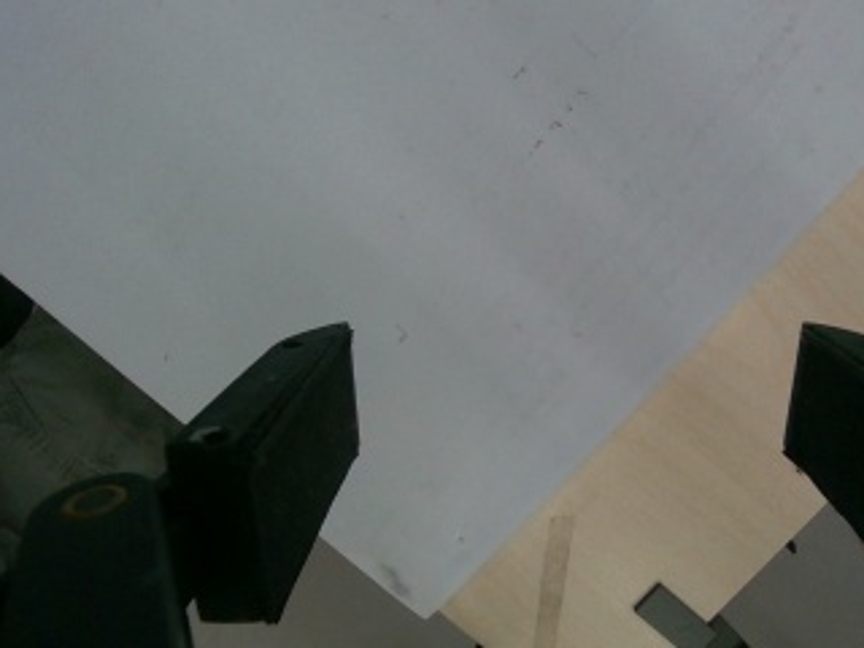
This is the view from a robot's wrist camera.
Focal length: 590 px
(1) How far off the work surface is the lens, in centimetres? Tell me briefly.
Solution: It's 28.9 centimetres up.
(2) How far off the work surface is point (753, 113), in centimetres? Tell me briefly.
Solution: It's 2.0 centimetres up.
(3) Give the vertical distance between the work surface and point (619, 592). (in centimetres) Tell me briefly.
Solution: It's 0.0 centimetres up.
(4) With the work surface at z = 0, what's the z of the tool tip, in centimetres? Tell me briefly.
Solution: I'd estimate 17.9 centimetres.
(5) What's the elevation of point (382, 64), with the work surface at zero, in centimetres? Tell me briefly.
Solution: Its height is 1.9 centimetres.
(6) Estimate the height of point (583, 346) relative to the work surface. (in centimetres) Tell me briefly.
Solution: It's 2.0 centimetres up.
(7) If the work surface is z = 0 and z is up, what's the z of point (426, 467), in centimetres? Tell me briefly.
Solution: It's 1.9 centimetres up.
